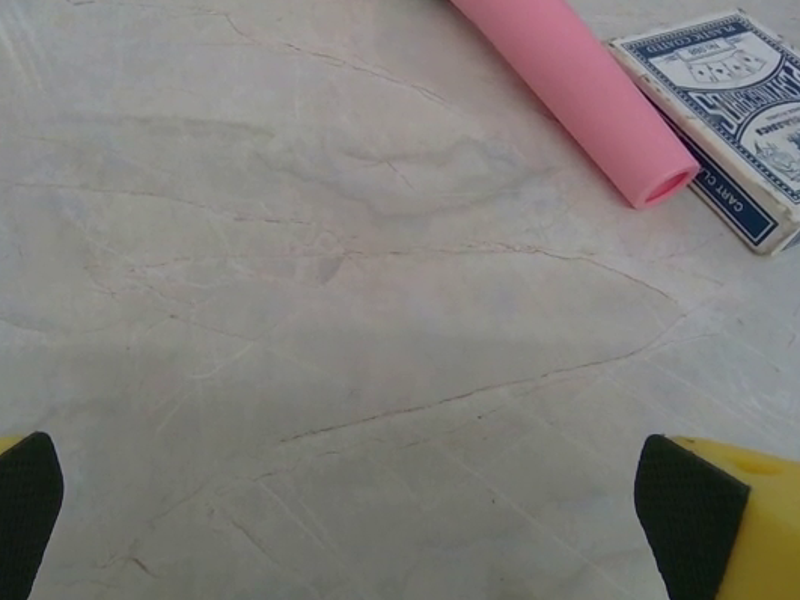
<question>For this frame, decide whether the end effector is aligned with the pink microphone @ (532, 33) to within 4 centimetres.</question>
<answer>No</answer>
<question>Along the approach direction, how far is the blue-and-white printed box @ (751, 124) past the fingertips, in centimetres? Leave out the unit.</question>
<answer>11.8</answer>
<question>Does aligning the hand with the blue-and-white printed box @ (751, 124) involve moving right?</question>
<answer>Yes</answer>
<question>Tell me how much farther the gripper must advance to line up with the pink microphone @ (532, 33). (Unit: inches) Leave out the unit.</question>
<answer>5.9</answer>
